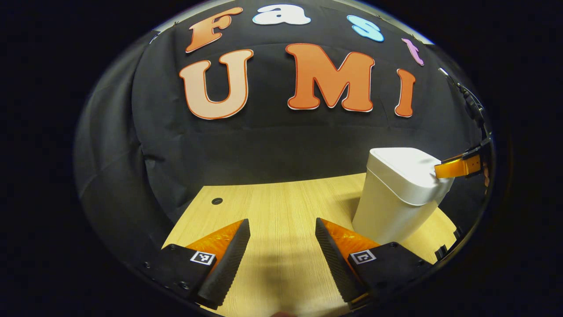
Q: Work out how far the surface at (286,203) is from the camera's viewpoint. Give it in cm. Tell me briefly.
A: Close to 53.1 centimeters.
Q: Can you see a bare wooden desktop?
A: yes
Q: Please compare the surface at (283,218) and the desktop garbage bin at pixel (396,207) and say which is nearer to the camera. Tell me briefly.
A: It's the desktop garbage bin at pixel (396,207).
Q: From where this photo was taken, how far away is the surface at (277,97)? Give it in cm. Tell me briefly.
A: Approximately 44.9 centimeters.
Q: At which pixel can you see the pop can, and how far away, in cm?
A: I can't spot any pop can.
